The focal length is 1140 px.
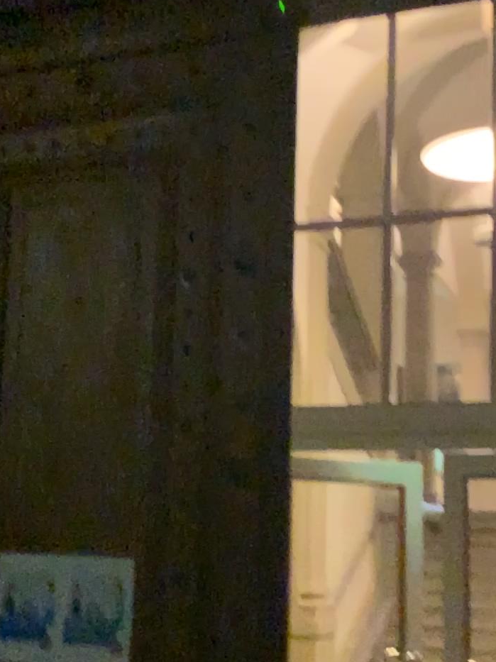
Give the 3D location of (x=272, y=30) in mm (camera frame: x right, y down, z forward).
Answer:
(65, -814, 3138)

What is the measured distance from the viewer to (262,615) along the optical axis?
287 centimetres

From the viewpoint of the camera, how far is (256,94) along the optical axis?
124 inches

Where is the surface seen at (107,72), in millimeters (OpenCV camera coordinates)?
(-406, -744, 3319)

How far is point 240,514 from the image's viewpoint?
2.94 metres

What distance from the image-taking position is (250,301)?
305cm

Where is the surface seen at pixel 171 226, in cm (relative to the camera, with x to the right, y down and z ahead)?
(-21, -29, 319)

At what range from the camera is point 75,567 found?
3101mm

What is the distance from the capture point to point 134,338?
10.4ft

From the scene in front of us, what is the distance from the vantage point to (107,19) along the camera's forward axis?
3311 millimetres

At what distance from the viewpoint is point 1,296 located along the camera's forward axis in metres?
3.35

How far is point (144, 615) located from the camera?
299 cm
